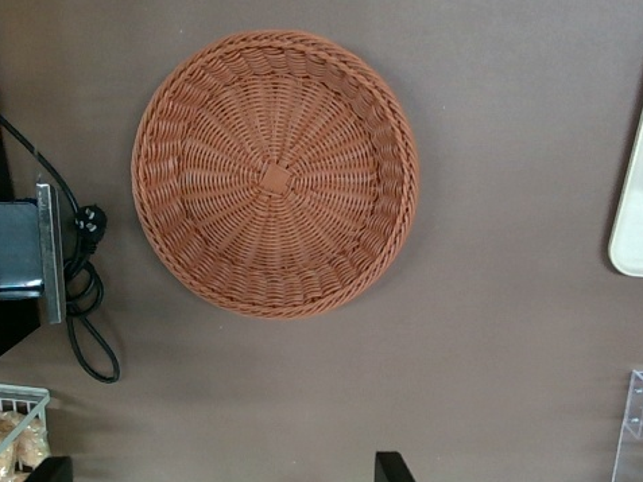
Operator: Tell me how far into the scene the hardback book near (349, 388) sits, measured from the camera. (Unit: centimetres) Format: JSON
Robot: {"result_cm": null}
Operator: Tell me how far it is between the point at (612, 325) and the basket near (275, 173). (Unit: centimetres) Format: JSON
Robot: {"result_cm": 42.7}
